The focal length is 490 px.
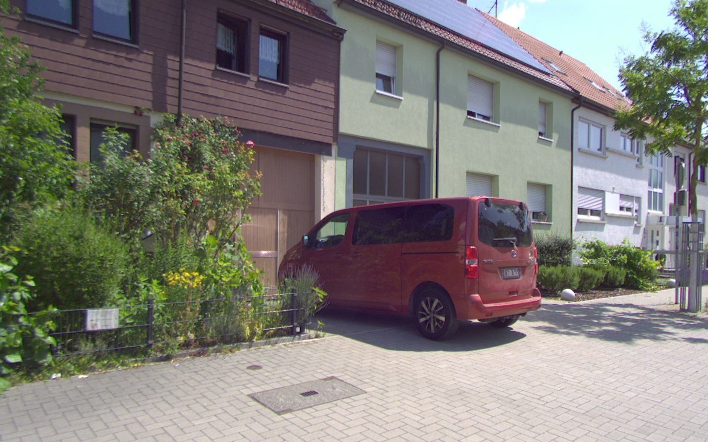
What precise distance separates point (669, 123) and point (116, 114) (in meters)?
10.4

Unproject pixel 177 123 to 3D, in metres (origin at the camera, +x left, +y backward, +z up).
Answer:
(3.32, -9.18, 1.77)

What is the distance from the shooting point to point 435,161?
13.8m

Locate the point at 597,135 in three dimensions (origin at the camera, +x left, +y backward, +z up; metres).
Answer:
(-10.66, -21.40, 3.58)

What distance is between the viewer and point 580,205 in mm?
19271

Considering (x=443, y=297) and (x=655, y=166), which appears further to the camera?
(x=655, y=166)

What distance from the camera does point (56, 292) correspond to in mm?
4811

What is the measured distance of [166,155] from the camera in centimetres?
790

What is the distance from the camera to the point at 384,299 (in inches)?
282

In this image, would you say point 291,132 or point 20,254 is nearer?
point 20,254

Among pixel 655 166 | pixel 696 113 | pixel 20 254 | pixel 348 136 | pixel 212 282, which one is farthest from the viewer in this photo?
pixel 655 166

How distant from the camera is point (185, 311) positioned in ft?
19.0

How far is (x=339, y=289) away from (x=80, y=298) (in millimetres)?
3956

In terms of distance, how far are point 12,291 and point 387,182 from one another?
37.3 ft

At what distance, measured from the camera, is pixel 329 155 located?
38.0ft

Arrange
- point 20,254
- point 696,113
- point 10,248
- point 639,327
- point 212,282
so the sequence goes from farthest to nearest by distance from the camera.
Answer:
point 696,113 > point 639,327 > point 212,282 > point 20,254 > point 10,248

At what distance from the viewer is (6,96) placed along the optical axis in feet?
21.1

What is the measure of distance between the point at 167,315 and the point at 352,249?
307 centimetres

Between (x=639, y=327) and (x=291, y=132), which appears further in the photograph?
(x=291, y=132)

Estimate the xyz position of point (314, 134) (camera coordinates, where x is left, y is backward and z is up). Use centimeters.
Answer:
(92, -1120, 192)

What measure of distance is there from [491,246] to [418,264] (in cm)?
101

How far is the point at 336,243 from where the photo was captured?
8014 millimetres

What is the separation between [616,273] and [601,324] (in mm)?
7230
